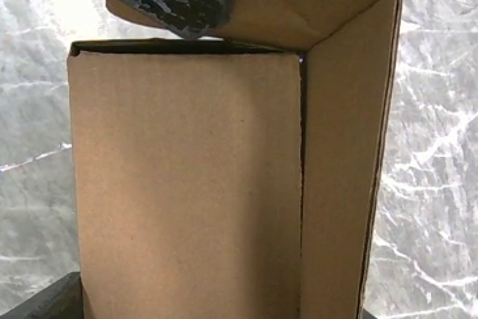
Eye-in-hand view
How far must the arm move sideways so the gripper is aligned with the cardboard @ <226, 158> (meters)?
It's 0.009m to the right.
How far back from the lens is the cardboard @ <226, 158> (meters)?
The cardboard @ <226, 158> sits about 0.134m away.
